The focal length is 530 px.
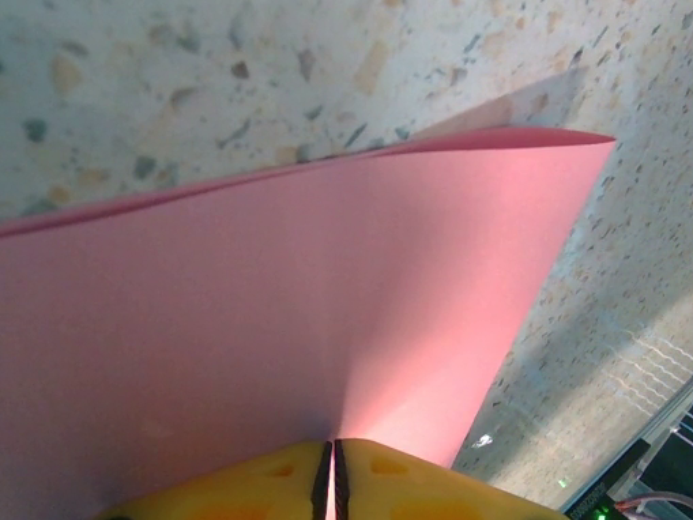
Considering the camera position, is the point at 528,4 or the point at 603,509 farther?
the point at 603,509

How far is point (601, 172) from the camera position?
0.360 ft

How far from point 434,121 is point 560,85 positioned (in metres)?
0.028

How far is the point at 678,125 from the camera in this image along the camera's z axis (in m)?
0.125

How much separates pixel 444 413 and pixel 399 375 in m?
0.030

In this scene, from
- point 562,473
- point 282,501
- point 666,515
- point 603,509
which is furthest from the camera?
point 666,515

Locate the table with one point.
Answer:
(158, 52)

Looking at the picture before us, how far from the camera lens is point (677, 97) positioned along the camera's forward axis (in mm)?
116

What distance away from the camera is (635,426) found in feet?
1.311

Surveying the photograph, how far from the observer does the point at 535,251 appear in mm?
104

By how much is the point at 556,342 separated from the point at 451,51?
0.112m

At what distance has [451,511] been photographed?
0.222 feet

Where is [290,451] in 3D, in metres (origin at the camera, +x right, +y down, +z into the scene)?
(-0.009, 0.029, 0.081)

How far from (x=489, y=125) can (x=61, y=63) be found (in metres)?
0.056

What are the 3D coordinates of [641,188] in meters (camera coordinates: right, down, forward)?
(0.071, -0.017, 0.131)

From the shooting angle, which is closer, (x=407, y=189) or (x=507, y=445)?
(x=407, y=189)

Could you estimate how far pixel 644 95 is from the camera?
0.104 metres

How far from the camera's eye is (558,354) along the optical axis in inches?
6.30
